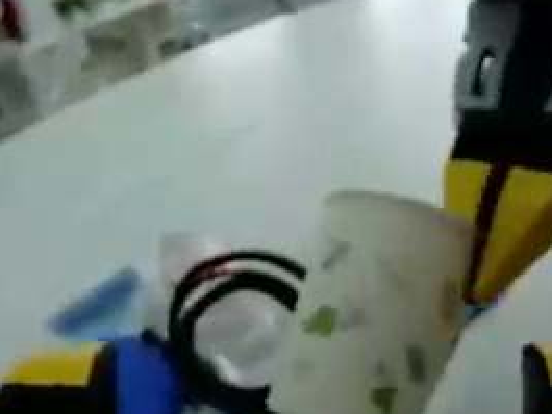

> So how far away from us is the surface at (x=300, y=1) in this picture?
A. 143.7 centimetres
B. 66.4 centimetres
A
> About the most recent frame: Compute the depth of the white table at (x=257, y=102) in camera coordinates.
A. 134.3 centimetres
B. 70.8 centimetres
B
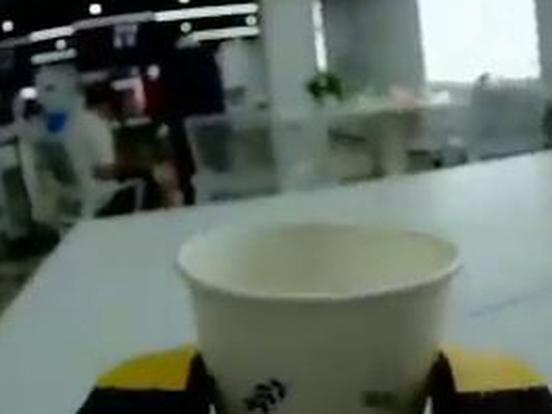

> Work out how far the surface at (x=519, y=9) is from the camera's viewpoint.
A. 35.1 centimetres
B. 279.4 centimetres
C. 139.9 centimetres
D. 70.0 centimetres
B
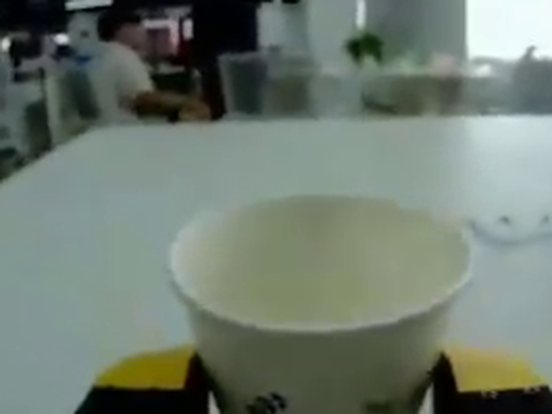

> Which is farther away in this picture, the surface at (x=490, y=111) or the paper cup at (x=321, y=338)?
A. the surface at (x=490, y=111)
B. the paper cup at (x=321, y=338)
A
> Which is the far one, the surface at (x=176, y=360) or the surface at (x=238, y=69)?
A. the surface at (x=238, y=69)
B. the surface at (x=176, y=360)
A
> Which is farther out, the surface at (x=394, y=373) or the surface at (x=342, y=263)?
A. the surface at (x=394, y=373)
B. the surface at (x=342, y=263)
B
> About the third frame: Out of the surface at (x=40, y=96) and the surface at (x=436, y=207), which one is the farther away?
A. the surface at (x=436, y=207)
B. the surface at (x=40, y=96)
B
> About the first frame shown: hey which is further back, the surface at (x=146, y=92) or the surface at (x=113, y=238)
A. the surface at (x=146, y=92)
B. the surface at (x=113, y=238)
A
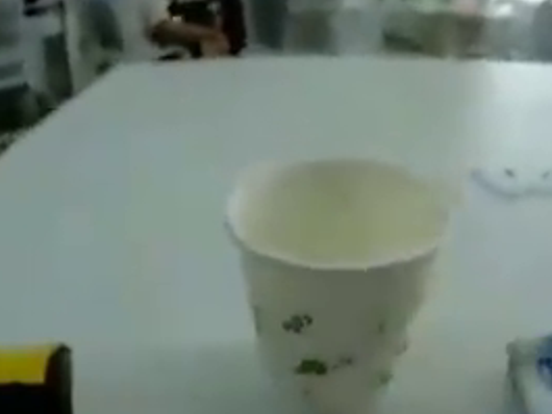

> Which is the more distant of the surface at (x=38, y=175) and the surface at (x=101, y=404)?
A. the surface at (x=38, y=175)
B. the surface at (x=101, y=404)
A
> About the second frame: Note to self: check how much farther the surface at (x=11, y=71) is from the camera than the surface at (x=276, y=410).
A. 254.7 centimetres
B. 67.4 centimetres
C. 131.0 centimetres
A
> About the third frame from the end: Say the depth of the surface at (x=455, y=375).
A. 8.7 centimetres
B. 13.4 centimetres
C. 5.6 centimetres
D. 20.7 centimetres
A
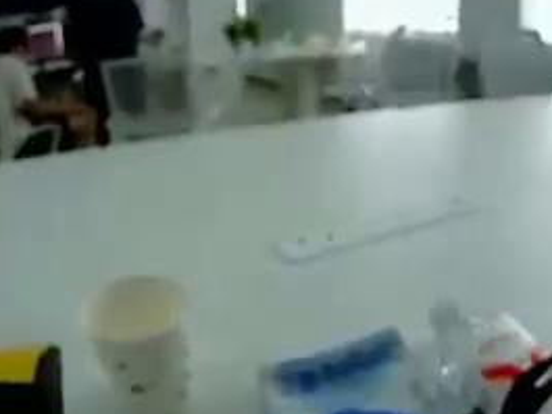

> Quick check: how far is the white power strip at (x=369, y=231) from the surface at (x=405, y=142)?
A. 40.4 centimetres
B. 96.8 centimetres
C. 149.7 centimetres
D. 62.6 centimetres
A
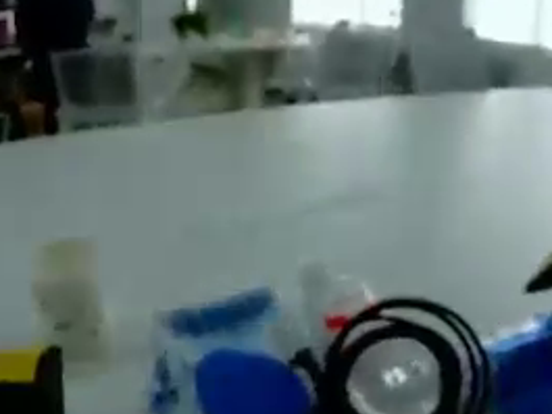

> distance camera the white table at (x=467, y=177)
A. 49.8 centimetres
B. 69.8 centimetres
B
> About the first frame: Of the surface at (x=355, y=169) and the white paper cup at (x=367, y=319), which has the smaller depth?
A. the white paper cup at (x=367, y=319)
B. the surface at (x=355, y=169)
A
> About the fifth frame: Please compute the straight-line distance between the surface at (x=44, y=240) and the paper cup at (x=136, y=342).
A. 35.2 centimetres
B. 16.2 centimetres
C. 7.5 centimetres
A
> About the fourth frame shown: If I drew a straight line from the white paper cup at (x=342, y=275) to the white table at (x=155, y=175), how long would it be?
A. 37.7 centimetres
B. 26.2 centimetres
B
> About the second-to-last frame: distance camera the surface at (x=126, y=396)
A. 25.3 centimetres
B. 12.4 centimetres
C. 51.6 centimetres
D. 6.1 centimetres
A
